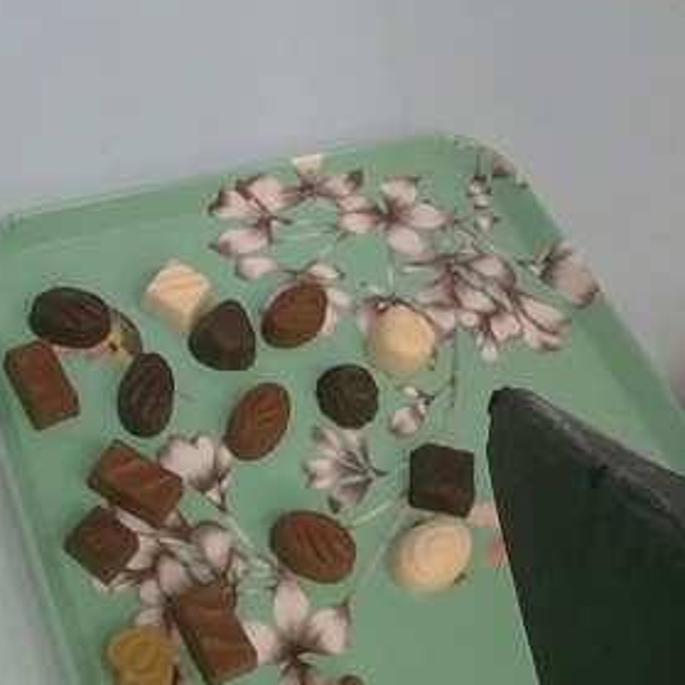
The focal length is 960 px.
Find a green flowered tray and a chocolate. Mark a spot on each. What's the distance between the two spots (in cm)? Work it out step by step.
Green flowered tray: at (423, 219), depth ≈ 50.9 cm
Chocolate: at (123, 477), depth ≈ 38.2 cm
Difference in the image plane ≈ 18.4 cm
Depth difference = 50.9 − 38.2 = 12.7 cm
Straight-line distance = √(difference in the image plane² + depth difference²) = √(18.4² + 12.7²) = 22.4 cm
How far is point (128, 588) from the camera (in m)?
0.369
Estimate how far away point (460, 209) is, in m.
0.519
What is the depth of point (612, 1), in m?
0.671
